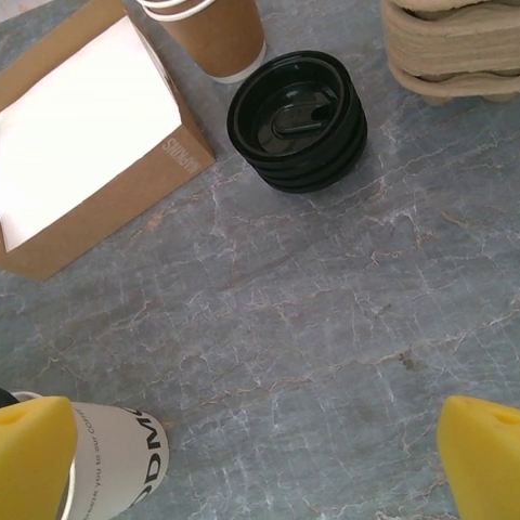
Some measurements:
the cup @ (x=220, y=33) offset from the jaw tips along pointing direction: 31 cm
the cup @ (x=220, y=33) in-plane gripper correction: left 3 cm and up 9 cm
